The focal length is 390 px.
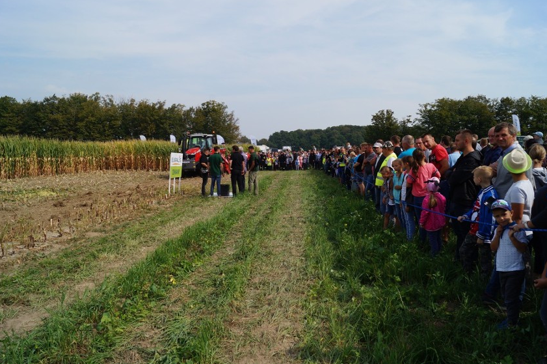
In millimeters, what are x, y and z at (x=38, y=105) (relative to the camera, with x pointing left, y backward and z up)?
(34006, -56503, 11085)

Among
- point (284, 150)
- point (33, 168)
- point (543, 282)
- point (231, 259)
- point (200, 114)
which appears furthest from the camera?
point (200, 114)

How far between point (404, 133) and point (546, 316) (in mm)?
42549

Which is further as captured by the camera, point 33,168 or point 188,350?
point 33,168

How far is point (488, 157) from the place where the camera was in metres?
5.80

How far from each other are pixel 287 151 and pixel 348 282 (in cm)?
3169

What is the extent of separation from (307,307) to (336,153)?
1683 cm

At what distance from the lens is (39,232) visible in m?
8.08

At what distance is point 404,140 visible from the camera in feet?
25.6

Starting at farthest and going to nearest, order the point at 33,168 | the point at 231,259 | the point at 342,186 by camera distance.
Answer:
the point at 33,168 > the point at 342,186 > the point at 231,259

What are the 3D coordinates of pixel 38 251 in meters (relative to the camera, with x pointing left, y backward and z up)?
(4.24, -7.06, -1.26)

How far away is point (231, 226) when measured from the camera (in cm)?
894

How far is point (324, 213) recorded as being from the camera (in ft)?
33.2

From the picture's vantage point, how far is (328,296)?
4821 millimetres

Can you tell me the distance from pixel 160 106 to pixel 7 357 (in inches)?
2260

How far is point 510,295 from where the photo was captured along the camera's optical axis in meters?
3.68

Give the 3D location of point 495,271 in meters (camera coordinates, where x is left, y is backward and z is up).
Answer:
(-2.30, -4.04, -0.92)

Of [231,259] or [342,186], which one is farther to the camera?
[342,186]

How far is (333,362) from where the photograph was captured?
347 cm

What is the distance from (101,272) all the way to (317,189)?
10977 millimetres

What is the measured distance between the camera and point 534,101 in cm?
3903

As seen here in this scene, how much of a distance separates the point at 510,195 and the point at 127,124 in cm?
5944

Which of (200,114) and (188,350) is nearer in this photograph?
(188,350)
